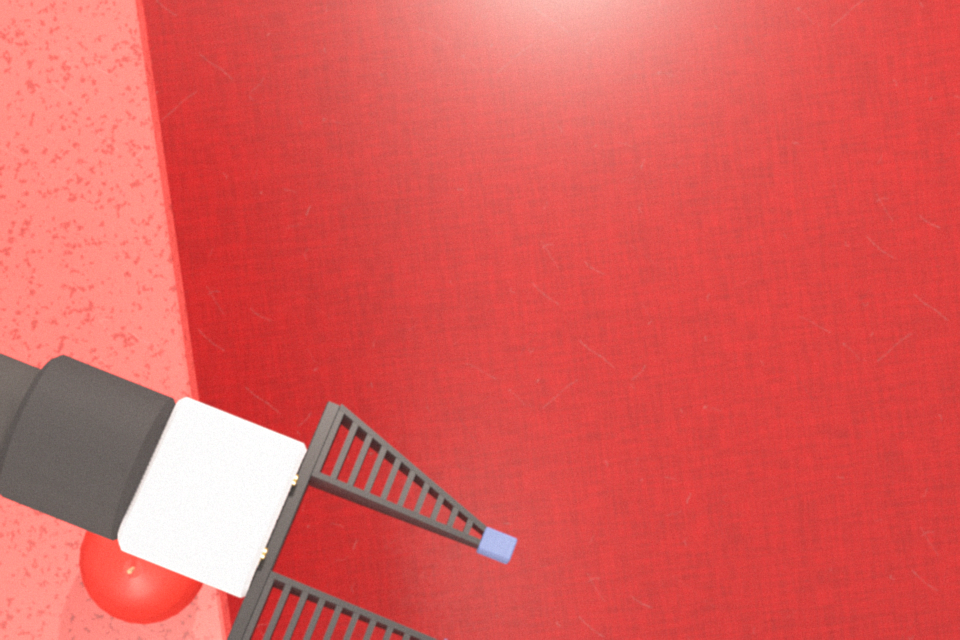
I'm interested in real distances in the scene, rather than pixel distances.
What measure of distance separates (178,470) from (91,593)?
346mm

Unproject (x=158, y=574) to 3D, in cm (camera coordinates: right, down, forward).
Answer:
(-18.8, 14.9, 105.3)

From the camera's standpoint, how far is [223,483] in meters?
0.75

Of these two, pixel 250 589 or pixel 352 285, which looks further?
pixel 352 285

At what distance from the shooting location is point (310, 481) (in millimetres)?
775

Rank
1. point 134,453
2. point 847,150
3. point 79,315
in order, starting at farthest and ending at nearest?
point 847,150
point 79,315
point 134,453

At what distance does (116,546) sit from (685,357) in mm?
877

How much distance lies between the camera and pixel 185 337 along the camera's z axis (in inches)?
44.51

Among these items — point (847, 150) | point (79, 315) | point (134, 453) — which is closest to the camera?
point (134, 453)

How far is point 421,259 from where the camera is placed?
1816 mm

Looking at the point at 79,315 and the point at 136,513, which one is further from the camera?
the point at 79,315

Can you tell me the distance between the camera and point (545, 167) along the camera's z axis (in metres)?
1.81

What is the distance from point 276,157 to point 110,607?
0.82m

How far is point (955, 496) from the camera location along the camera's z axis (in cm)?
182.0

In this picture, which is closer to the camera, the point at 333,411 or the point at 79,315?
the point at 333,411

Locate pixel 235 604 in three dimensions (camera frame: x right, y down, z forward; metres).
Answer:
(-0.247, 0.288, 1.822)

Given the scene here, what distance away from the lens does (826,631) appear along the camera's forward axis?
182.2 cm

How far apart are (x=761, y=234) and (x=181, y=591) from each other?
91.5 cm

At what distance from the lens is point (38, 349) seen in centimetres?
112.0

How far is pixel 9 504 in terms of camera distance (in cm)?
112.2

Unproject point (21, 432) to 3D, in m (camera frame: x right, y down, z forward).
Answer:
(-0.187, 0.046, 0.733)

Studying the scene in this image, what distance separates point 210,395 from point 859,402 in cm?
65.6

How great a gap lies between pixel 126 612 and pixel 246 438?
343 mm
